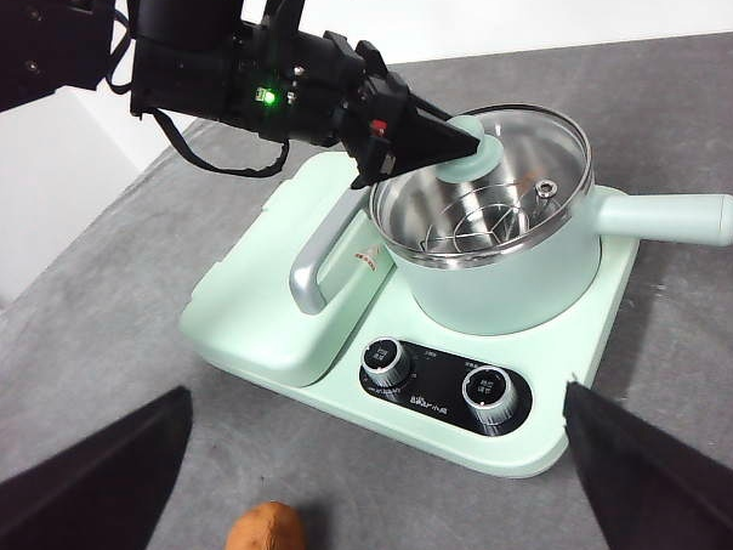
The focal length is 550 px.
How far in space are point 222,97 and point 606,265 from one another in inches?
11.42

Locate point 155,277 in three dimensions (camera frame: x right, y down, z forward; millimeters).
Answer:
(-279, 3, 734)

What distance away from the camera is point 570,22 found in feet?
2.280

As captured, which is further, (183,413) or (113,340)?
(113,340)

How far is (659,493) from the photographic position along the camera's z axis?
86 millimetres

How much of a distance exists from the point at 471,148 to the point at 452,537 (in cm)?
26.4

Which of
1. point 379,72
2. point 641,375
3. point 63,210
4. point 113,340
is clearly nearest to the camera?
point 379,72

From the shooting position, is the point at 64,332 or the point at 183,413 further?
the point at 64,332

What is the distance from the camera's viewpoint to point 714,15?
604 mm

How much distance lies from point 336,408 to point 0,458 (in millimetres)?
443

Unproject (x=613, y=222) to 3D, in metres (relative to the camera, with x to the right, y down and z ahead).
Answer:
(0.162, -0.034, 0.356)

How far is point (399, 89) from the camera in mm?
327

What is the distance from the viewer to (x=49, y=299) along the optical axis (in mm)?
806

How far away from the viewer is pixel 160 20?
283 millimetres

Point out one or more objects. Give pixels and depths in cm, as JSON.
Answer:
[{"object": "potato", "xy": [267, 534], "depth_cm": 37.5}]

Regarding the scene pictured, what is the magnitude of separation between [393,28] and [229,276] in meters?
0.517

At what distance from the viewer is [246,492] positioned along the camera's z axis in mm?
465

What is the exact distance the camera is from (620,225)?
35.4 cm
